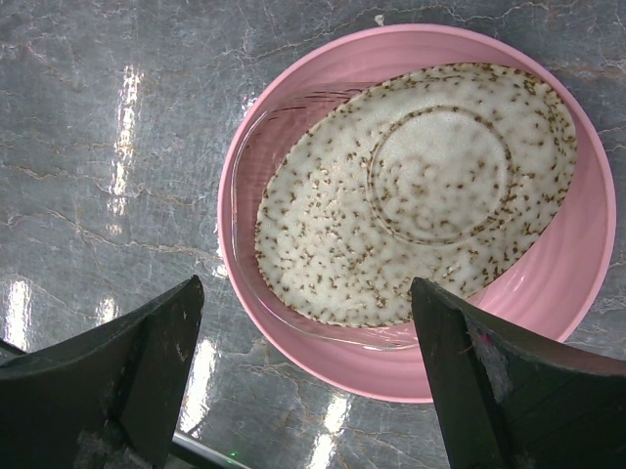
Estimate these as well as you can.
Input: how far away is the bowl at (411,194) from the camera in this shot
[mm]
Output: 192 mm.
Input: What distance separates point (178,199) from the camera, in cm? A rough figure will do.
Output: 26 cm.
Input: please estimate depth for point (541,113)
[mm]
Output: 155 mm.
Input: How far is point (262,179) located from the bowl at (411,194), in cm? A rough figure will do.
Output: 8 cm.
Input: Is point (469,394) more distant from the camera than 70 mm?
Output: Yes.
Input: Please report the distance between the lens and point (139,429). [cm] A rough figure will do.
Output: 9 cm.
